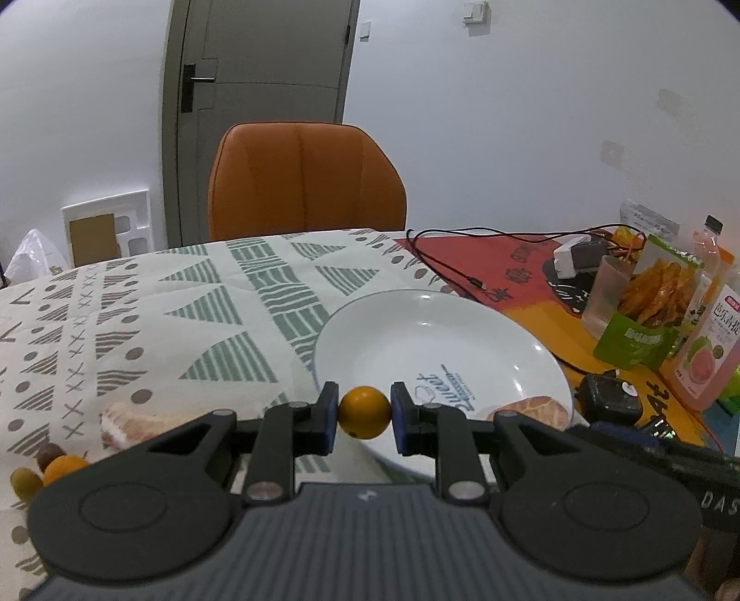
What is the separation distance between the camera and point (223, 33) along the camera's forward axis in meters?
1.003

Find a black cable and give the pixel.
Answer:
[444, 264]

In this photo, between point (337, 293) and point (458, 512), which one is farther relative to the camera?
point (337, 293)

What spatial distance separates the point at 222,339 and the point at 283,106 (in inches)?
56.91

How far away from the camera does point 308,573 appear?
0.039m

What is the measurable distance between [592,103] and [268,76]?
4.241ft

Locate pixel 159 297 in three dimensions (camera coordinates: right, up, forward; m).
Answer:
(-0.211, 0.011, 0.305)

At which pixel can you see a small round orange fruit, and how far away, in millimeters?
(364, 416), 124 millimeters

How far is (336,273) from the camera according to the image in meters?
0.395

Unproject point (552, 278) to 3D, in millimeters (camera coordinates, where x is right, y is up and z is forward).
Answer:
(309, 50, 512)

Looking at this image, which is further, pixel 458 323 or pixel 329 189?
pixel 329 189

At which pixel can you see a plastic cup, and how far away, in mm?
(604, 296), 350 mm

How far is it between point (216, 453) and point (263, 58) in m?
1.620

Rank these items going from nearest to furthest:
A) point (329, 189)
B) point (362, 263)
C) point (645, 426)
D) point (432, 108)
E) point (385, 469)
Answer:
point (385, 469), point (645, 426), point (362, 263), point (329, 189), point (432, 108)

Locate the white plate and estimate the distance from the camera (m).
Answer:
(416, 333), 0.305 m

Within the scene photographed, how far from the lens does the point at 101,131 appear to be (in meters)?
0.967

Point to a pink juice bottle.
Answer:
(708, 333)

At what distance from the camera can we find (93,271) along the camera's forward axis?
1.094 ft

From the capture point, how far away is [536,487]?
0.183 ft

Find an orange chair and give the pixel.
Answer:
(305, 180)

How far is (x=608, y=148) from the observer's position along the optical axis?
54.4cm

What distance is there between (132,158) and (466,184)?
4.383 feet

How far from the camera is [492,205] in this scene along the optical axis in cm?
89.0
